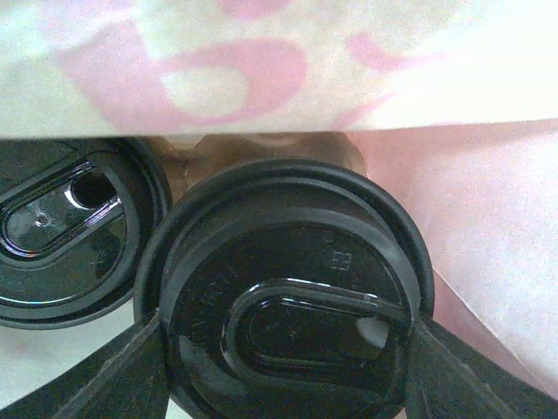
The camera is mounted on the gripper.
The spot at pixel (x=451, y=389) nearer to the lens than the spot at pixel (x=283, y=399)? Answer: yes
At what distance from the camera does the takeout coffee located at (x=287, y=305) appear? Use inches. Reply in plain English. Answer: Looks like 3.4 inches.
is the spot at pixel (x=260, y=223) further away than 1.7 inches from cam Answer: yes
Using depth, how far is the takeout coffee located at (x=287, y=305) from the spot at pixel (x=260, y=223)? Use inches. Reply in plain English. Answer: roughly 0.9 inches
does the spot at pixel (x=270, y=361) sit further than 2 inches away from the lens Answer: yes
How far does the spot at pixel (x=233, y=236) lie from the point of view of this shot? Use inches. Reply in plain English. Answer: 3.2 inches.
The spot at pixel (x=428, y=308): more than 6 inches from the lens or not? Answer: no
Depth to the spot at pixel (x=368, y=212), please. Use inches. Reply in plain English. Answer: The camera is 3.7 inches from the spot at pixel (x=368, y=212).
